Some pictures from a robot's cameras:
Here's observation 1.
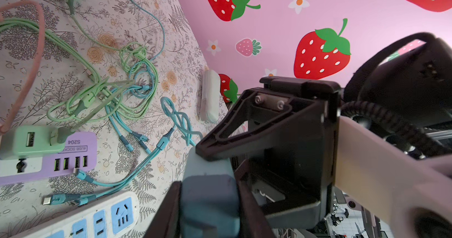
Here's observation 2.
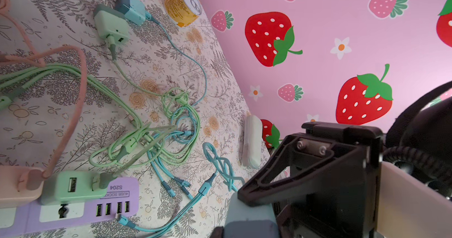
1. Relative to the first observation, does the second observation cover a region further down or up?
Up.
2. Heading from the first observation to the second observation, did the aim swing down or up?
Up.
